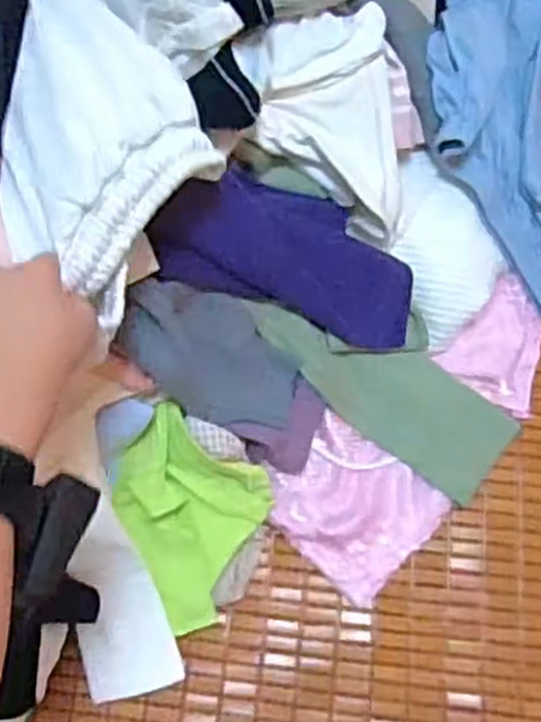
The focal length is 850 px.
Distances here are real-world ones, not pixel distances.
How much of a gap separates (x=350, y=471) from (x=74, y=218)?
14.84 inches

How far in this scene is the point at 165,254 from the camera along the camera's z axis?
2.203ft

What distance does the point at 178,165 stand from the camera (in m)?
0.585

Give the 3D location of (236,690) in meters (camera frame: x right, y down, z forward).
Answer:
(-0.031, 0.284, 0.766)

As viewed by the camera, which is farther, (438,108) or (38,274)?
(438,108)

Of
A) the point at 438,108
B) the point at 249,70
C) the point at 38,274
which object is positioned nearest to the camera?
the point at 38,274

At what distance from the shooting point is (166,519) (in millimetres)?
757

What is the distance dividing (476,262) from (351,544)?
0.957 ft

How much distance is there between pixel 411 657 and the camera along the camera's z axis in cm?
77.2

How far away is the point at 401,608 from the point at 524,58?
541 mm

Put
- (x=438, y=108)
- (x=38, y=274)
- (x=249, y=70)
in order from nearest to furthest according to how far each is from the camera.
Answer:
(x=38, y=274), (x=249, y=70), (x=438, y=108)

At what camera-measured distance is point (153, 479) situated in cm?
75.3

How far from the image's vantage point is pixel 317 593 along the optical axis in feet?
2.578

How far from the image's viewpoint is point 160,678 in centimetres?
73.9

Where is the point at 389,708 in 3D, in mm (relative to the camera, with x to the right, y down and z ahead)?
(101, 295, 761)

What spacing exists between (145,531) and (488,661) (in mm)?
319

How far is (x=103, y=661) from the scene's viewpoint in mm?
737

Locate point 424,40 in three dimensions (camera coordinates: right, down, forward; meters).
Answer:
(0.145, -0.304, 0.789)

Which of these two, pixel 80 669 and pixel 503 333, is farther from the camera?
pixel 503 333

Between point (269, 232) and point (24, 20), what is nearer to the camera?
point (24, 20)

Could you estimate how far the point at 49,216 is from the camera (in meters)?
0.564

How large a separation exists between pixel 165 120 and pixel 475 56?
35.5 cm

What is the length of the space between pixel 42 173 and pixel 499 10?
510 mm
